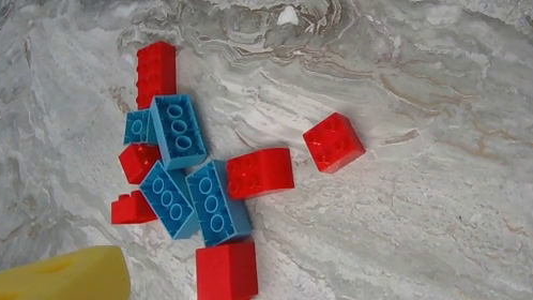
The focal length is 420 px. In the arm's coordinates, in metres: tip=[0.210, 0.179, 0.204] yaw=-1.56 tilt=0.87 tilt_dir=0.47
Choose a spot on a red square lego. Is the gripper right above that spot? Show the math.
Red square lego: pixel (225, 268)
Where the gripper would land: (478, 243)
Gap right in the picture ~ -0.169 m
Gap up in the picture ~ -0.014 m
Picture right, in the arm's axes = (cos(yaw), sin(yaw)) = (cos(-1.56), sin(-1.56)) = (0.011, -1.000)
Picture up, in the arm's axes = (-sin(yaw), cos(yaw)) = (1.000, 0.011)
Move = gap right * picture right + gap up * picture up = -0.169 * (0.011, -1.000) + (-0.014) * (1.000, 0.011) = (-0.016, 0.169) m
Target = tip + move = (0.210, 0.179) + (-0.016, 0.169) = (0.194, 0.348) m
Length of the move = sqrt((-0.016)**2 + 0.169**2) = 0.170 m
Lined up (within 0.02 m)? 0.170 >= 0.02, so no
